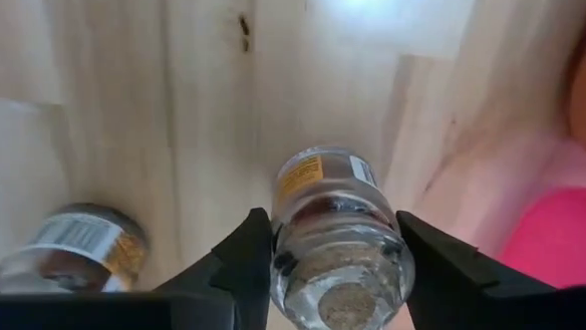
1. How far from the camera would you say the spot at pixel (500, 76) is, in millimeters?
Roughly 118 millimeters.
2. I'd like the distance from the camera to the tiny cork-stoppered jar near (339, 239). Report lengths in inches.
Depth: 3.0 inches.
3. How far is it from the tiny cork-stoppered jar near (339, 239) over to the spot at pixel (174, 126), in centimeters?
Straight line: 7.6 centimeters.
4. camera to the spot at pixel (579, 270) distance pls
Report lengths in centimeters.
I'd say 12.1 centimeters.
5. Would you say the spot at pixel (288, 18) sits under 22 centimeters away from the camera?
yes
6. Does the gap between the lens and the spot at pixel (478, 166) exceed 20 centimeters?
no
